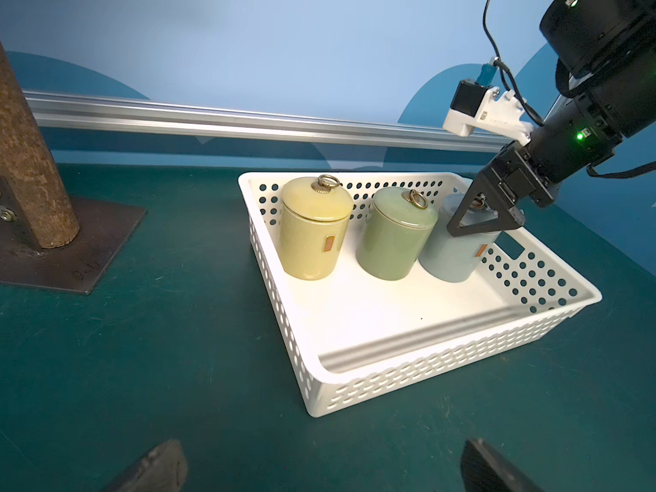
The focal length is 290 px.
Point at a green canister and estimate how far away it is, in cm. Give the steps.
Location: (402, 218)
Edge pixels: (366, 218), (423, 247)
Size in pixels = √((423 − 366)² + (247 − 218)²) = 64 px
True size ≈ 7.3 cm
Distance = focal length × true size / size in pixels = 290 × 7.3 / 64 = 33.1 cm
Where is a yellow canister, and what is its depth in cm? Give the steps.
Location: (316, 200)
Edge pixels: (280, 225), (346, 229)
Size in pixels = √((346 − 280)² + (229 − 225)²) = 66 px
True size ≈ 7.1 cm
Distance = focal length × true size / size in pixels = 290 × 7.1 / 66 = 31.2 cm
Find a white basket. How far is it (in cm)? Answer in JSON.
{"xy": [373, 335], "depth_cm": 30.7}
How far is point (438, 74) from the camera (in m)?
0.534
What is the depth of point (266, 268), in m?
0.303
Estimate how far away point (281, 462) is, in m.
0.217
